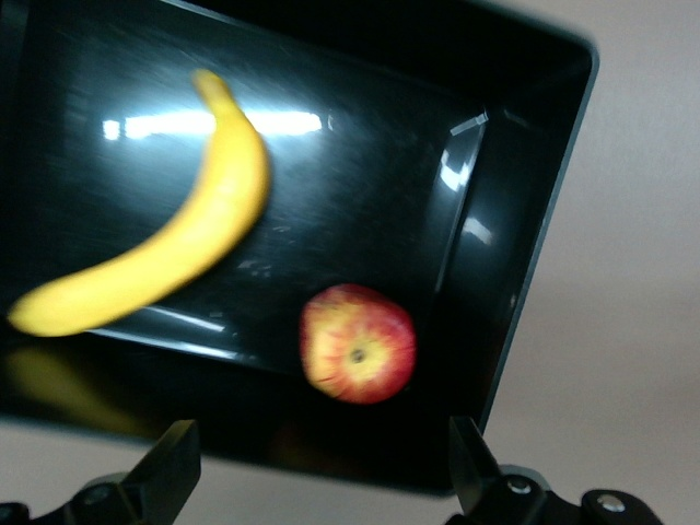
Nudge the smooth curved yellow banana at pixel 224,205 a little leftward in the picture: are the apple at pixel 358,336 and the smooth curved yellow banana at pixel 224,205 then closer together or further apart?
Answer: further apart
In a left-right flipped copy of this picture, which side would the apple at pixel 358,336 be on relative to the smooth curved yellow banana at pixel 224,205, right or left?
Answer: left
